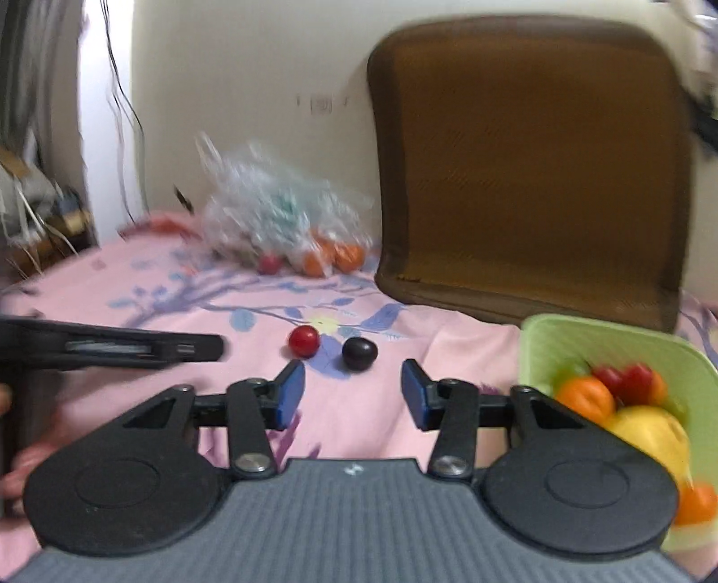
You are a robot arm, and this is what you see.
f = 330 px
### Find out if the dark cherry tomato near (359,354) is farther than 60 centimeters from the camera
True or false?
false

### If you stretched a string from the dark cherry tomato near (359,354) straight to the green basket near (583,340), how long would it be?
approximately 16.8 centimeters

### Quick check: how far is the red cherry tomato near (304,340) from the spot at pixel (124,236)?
approximately 58.5 centimeters

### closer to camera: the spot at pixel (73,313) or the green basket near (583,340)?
the green basket near (583,340)

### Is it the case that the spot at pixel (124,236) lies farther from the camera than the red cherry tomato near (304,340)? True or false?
true

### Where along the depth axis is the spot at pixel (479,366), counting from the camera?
approximately 23.7 centimeters

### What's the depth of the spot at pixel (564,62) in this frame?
approximately 22.8 centimeters

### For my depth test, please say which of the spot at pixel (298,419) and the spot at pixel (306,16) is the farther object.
the spot at pixel (306,16)

